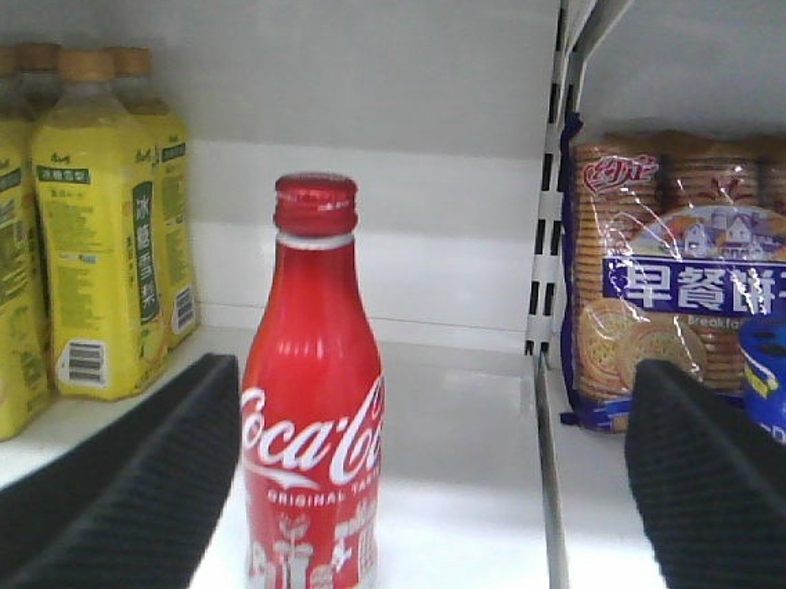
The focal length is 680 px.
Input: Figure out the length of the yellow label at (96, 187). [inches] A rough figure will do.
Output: Approx. 7 in
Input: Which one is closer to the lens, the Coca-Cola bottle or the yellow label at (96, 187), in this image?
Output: The Coca-Cola bottle
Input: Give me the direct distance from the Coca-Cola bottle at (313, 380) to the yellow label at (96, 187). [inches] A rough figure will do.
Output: Approx. 10 in
